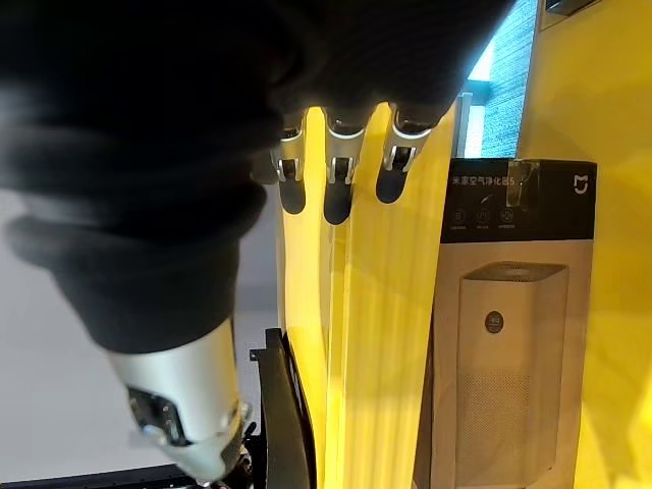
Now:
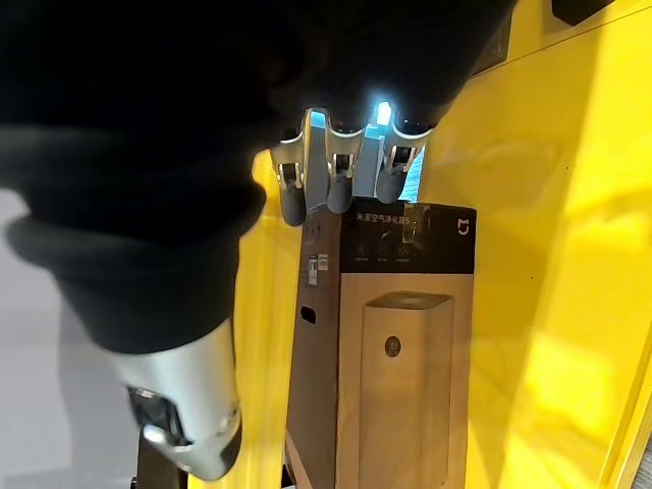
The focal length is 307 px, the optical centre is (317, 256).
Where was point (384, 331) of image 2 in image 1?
[484, 306]
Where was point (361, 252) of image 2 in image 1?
[458, 219]
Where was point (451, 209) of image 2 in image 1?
[566, 164]
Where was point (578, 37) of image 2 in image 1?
out of view
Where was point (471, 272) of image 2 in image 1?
[589, 237]
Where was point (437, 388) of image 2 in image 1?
[546, 368]
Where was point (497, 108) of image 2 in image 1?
[621, 36]
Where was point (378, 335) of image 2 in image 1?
[477, 310]
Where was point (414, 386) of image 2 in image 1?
[518, 365]
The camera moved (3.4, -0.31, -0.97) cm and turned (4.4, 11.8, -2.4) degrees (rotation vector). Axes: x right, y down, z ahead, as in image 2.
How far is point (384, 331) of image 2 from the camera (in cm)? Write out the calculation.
Same point in image 1: (484, 306)
Lens distortion: small
Without the rotation = (484, 306) rotated by (-4.4, -11.8, 2.4) degrees = (409, 331)
Disparity in x = 409 - 384 = 25 px
Pixels from centre = 409 - 317 = 92 px
Depth = (focal length · move right - pixels from centre · move ahead) / disparity = (307 · 3.4 - 92 · (-0.97)) / 25 = (1043.8 - (-89.24)) / 25 = 1133.04 / 25 = 45.3 cm
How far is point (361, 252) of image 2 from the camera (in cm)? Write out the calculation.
Same point in image 1: (458, 219)
Lens distortion: small
Without the rotation = (458, 219) rotated by (-4.4, -11.8, 2.4) degrees = (387, 249)
Disparity in x = 387 - 361 = 26 px
Pixels from centre = 387 - 317 = 70 px
Depth = (focal length · move right - pixels from centre · move ahead) / disparity = (307 · 3.4 - 70 · (-0.97)) / 26 = (1043.8 - (-67.9)) / 26 = 1111.7 / 26 = 42.8 cm
